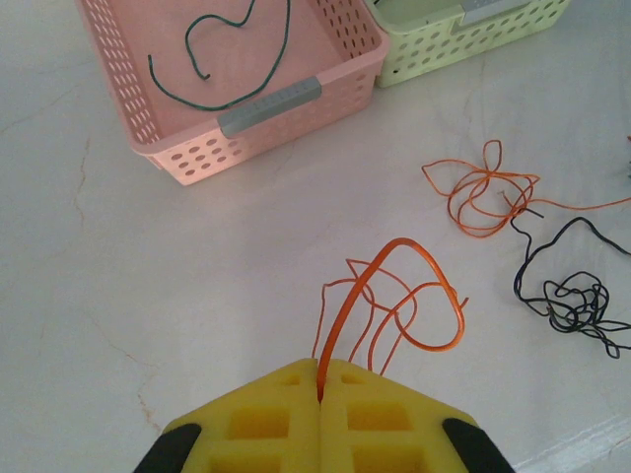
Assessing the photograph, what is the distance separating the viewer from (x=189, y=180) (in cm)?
34.4

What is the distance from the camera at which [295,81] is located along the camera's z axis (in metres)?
0.378

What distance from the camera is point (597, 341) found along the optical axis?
0.298 metres

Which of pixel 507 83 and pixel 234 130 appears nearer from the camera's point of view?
pixel 234 130

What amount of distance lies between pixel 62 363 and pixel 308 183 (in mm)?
255

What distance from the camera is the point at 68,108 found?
388 mm

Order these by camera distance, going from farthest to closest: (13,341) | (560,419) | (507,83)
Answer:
(507,83) → (13,341) → (560,419)

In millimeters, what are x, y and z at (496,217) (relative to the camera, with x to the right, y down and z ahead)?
(154, -16, 330)

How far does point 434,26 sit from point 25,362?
429mm

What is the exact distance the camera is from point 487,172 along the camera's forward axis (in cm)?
34.2

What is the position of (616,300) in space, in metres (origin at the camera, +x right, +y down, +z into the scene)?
(0.240, 0.051, 0.306)

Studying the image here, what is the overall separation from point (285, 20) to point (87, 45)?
214mm

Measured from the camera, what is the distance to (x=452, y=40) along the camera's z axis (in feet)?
1.092

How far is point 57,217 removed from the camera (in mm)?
355

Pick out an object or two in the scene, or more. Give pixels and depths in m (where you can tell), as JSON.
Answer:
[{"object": "dark cable", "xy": [188, 45]}, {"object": "orange cable", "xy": [402, 303]}, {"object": "pink basket", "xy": [267, 103], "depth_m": 0.280}, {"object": "black knot", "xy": [572, 297], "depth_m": 0.308}]

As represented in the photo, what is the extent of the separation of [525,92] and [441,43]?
10.2 cm

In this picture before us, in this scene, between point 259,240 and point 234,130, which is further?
point 259,240

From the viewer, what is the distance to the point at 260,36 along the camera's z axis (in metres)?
0.395
